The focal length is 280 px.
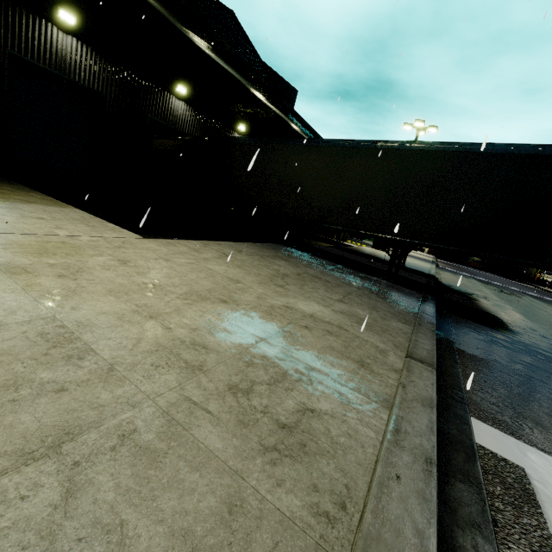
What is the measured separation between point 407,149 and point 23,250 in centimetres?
888

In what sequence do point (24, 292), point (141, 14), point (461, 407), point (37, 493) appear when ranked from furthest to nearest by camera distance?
point (141, 14)
point (461, 407)
point (24, 292)
point (37, 493)

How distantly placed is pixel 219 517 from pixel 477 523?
5.32ft

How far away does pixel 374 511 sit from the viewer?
1340 mm

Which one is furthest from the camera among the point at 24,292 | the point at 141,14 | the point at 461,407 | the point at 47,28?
the point at 141,14

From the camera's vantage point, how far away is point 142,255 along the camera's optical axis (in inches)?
172

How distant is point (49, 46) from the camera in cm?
951

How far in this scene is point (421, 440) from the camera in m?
1.92

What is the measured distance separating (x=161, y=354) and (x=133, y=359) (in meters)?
0.20

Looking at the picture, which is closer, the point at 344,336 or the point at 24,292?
the point at 24,292

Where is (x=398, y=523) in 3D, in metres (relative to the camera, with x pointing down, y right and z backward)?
(1.18, 0.59, -1.31)

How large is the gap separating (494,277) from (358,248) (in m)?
35.2

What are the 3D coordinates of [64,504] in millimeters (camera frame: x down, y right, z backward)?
(883, -817, -1064)

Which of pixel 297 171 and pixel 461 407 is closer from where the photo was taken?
pixel 461 407

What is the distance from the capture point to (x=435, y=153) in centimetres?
761

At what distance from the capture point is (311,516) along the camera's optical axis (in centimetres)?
127

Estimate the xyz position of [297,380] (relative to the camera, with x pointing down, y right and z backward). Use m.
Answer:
(0.86, 0.18, -2.25)

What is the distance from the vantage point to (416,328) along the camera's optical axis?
4.46 meters

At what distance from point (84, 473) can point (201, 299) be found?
7.25ft

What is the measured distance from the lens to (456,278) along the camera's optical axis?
20.4 metres

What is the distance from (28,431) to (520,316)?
562 inches

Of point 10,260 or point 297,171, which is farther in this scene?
point 297,171

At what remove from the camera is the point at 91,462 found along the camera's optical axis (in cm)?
124
